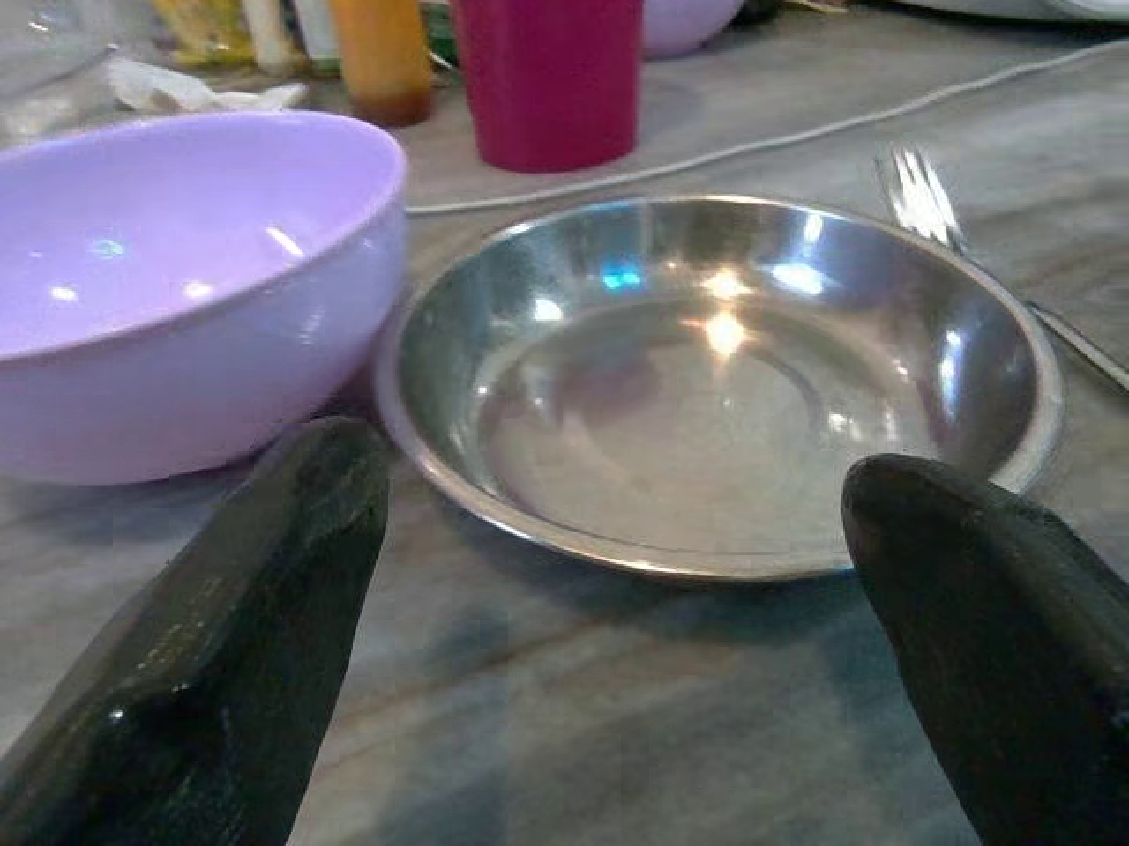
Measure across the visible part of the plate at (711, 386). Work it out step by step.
Physical span ≈ 15.0 cm
Edge pixels: (377, 358), (1060, 417)
Span in pixels = √((1060 - 377)² + (417 - 358)²) = 686 px
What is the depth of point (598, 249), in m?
0.231
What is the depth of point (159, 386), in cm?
14.2
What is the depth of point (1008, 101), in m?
0.378
